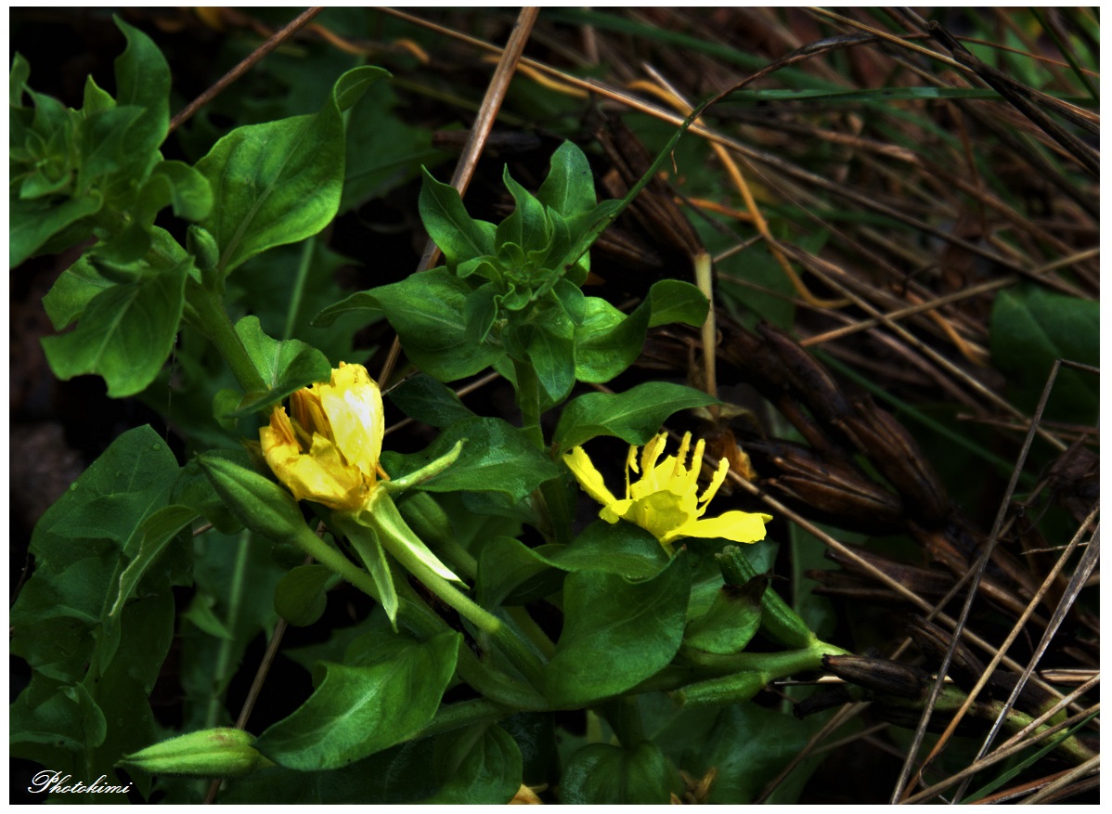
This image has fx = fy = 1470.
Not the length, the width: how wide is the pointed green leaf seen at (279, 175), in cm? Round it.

2 cm

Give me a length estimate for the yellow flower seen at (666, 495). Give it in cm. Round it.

3 cm

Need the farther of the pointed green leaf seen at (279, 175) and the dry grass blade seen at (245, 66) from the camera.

the dry grass blade

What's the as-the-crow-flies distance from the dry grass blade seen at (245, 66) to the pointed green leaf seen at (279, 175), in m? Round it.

0.08 m

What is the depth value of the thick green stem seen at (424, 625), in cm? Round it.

22 cm

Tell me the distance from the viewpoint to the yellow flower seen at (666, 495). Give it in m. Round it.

0.22 m

